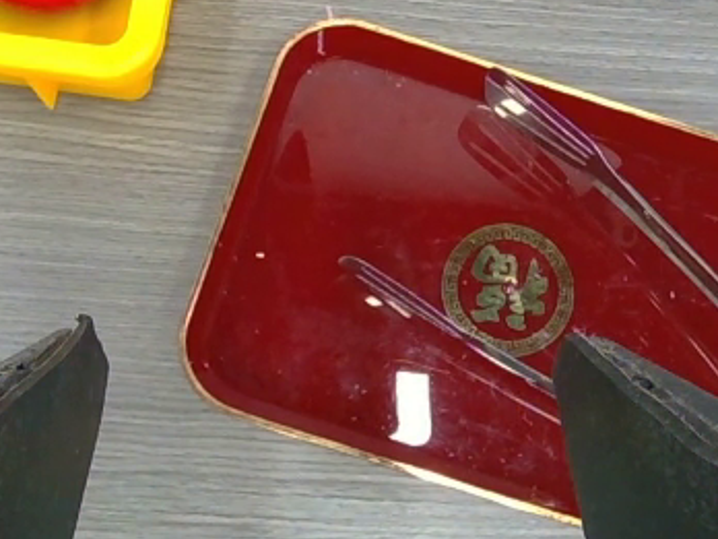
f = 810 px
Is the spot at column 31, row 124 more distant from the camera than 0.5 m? no
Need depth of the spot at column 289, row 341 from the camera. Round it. about 0.33 m
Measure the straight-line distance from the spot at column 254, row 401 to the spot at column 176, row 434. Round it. about 0.03 m
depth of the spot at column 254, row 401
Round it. about 0.32 m
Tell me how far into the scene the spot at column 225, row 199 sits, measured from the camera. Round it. about 0.34 m
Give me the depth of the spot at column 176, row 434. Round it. about 0.32 m
